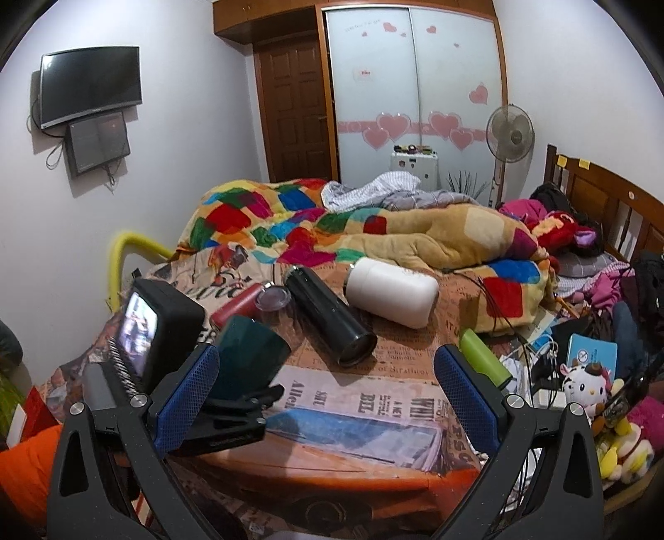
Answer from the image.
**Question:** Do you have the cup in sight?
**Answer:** Yes.

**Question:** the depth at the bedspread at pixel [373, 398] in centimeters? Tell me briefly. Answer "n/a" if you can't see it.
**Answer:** Looks like 30.2 cm.

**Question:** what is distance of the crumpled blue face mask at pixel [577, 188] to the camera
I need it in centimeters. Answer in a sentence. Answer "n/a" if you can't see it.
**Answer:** n/a

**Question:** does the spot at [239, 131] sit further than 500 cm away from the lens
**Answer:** No.

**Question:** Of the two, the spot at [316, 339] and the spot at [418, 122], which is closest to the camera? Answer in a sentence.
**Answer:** The nearer one is the spot at [316, 339].

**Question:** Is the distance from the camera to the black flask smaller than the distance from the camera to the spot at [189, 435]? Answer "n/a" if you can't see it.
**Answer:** No.

